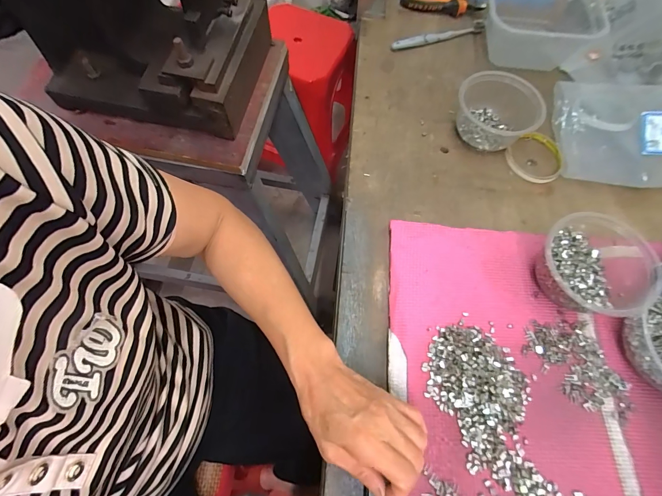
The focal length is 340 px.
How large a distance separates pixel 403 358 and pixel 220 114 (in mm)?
408

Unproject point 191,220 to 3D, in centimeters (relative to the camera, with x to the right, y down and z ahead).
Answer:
(-13.3, -2.6, 32.1)

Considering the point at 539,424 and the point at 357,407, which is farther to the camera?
the point at 539,424

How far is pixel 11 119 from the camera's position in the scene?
0.176m

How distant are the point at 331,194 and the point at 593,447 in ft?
3.282

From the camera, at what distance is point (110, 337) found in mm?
252

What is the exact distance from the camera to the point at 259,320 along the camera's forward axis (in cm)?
34.3

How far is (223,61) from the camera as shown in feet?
1.550

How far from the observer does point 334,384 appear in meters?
0.305

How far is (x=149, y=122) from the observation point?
0.519 metres

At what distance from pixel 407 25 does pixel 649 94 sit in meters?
0.386

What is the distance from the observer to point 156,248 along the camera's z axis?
293 millimetres

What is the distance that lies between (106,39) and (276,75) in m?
0.248

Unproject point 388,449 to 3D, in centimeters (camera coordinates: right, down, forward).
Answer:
(4.6, 16.2, 27.0)

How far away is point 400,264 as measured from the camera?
410 mm

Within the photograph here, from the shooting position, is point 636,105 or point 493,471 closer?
point 493,471

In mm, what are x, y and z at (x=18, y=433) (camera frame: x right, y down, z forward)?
(-184, 109, 197)

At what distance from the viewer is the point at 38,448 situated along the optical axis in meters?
0.216

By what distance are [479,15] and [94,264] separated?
708mm

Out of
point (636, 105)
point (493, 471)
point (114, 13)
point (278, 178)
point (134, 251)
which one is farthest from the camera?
point (278, 178)

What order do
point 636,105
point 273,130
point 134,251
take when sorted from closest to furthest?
point 134,251 → point 636,105 → point 273,130

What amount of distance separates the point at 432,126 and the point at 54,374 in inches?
20.28

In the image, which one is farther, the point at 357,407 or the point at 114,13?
the point at 114,13
